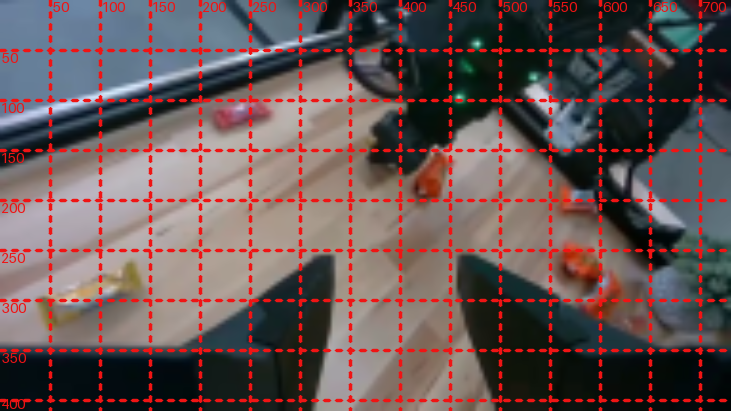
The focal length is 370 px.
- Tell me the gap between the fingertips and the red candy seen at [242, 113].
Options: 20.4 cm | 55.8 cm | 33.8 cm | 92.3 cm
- 33.8 cm
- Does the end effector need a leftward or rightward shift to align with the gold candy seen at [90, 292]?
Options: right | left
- left
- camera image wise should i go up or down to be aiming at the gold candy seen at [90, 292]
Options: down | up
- down
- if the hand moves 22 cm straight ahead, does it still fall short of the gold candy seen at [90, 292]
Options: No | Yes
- No
